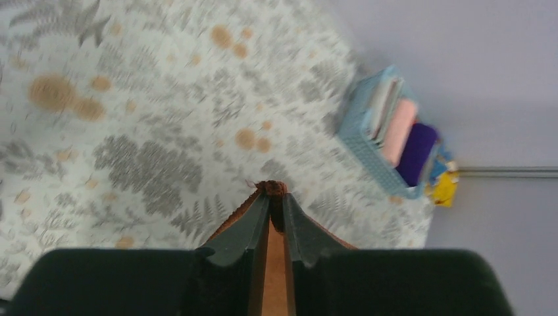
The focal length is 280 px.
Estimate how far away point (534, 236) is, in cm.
78.1
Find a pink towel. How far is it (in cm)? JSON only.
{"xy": [403, 116], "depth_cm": 69.2}
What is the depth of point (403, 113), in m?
0.69
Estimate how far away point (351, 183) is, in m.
0.70
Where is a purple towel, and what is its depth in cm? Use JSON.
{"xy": [423, 135], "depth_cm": 68.4}
